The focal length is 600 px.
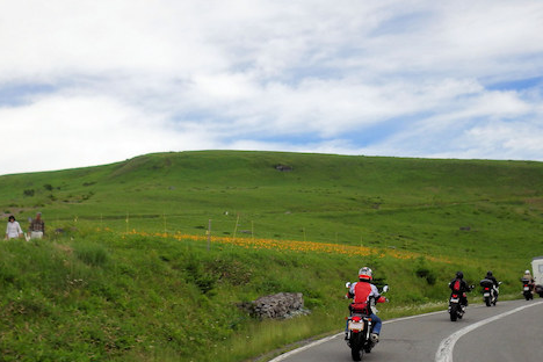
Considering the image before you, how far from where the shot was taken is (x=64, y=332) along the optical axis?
35.5ft

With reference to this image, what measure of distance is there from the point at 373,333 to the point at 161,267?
883 cm

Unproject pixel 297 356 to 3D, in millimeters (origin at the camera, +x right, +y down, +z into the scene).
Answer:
(540, 3667, 12369)

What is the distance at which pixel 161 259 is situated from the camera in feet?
69.0

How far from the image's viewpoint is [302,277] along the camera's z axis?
2948cm

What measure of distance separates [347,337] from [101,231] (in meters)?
16.1

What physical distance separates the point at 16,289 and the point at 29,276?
864 mm

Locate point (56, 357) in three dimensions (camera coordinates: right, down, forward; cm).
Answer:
(-358, 295, 962)

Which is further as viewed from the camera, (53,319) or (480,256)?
(480,256)

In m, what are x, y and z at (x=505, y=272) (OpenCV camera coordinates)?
(20.67, 8.12, 54.10)

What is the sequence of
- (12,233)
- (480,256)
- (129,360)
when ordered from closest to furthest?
(129,360), (12,233), (480,256)

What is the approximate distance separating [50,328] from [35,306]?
831 mm

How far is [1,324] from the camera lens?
32.8ft

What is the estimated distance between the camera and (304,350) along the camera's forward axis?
524 inches

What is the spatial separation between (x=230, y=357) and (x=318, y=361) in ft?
6.04

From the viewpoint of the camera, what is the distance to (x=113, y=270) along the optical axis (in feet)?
53.1

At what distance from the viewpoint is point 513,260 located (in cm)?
6834

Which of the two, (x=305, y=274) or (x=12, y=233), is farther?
(x=305, y=274)

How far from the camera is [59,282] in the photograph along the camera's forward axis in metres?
13.3

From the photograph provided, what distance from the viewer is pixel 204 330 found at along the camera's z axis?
1513 cm

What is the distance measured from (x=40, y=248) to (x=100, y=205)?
63.2 meters

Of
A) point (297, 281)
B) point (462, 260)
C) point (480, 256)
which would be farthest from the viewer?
point (480, 256)

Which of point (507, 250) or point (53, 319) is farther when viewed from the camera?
point (507, 250)
